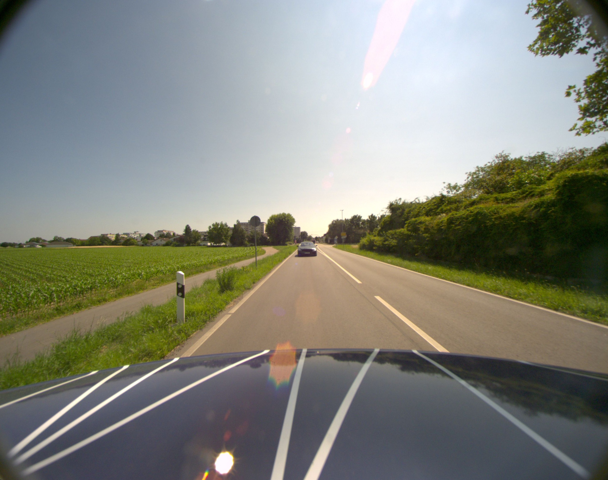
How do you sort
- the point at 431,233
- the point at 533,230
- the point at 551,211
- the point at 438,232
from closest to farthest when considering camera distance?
the point at 551,211
the point at 533,230
the point at 438,232
the point at 431,233

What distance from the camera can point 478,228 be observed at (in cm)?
940

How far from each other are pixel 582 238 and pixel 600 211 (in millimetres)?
837

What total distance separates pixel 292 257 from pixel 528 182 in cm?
1655

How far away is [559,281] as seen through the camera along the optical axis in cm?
670

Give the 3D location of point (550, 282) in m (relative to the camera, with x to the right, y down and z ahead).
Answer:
(8.05, 1.30, 6.99)

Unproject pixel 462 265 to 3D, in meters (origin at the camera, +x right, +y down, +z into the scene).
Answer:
(8.02, 1.17, 10.87)

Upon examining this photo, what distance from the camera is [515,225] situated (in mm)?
7681

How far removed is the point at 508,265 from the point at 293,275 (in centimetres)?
864

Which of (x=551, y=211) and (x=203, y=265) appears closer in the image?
(x=551, y=211)

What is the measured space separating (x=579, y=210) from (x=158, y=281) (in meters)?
17.8

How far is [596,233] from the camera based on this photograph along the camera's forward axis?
240 inches

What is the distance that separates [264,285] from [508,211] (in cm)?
993

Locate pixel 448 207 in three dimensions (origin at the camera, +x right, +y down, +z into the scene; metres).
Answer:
(9.60, -2.34, 14.31)

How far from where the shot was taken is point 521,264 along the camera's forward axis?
7858 millimetres

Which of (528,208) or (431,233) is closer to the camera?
(528,208)

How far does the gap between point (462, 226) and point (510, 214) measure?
2.35m

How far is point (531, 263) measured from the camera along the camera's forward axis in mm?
7499

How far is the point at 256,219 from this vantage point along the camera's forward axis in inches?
452

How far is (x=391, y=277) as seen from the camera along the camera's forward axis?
370 inches

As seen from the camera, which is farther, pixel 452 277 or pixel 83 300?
pixel 83 300

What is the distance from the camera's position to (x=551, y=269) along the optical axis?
6.92m

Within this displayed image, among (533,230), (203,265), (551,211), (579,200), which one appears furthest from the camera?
(203,265)
